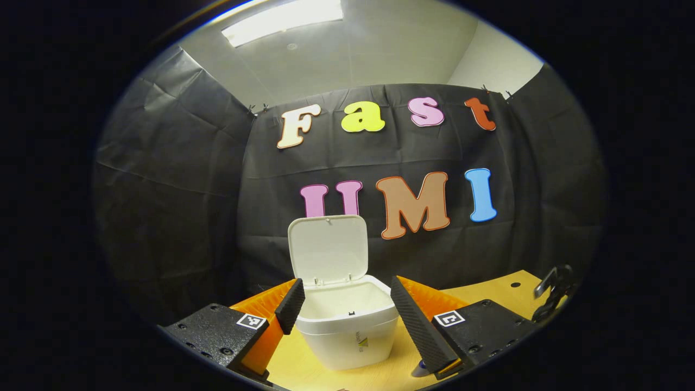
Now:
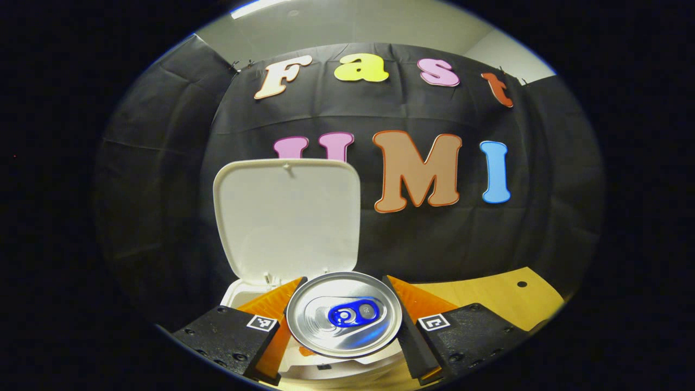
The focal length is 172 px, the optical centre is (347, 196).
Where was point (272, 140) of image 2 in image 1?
[299, 187]
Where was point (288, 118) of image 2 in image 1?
[310, 168]
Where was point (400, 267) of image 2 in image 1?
hidden
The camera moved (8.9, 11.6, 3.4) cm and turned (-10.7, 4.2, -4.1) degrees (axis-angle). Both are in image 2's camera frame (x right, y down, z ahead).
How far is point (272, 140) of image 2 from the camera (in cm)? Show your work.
Match in image 1: (299, 187)
Lens distortion: too large to triangulate
Depth by eye ≈ 77.9 cm
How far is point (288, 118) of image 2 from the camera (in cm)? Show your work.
Match in image 1: (310, 168)
Lens distortion: too large to triangulate
Depth by eye ≈ 74.3 cm
